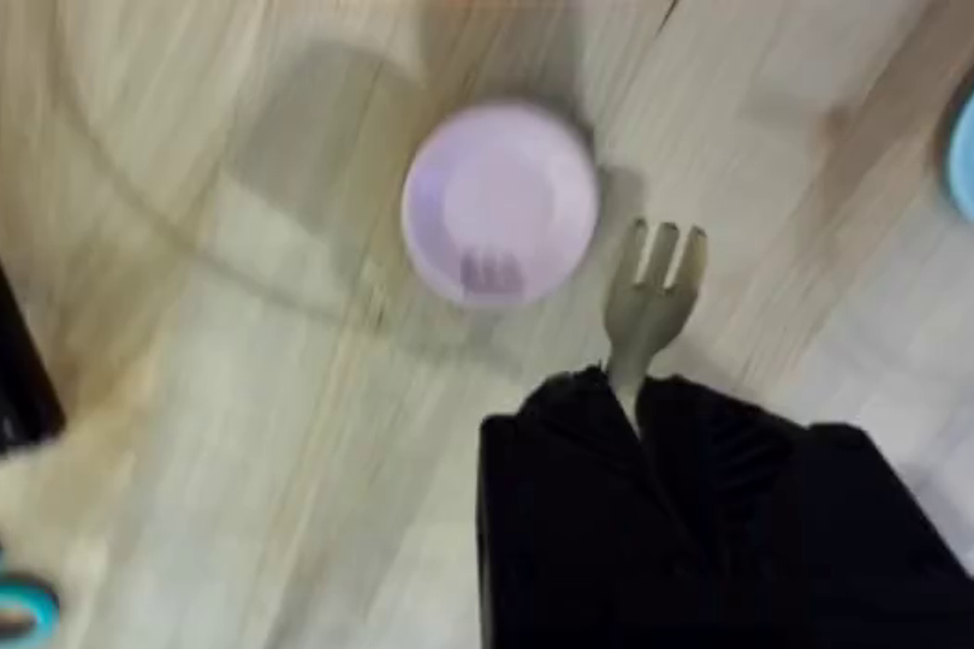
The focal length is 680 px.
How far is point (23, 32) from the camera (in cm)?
24.4
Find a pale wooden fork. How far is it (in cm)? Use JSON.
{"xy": [652, 297], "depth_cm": 19.9}
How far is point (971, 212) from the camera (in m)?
0.286
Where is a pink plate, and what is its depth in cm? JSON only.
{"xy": [499, 201], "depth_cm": 27.7}
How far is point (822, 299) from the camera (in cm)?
31.1
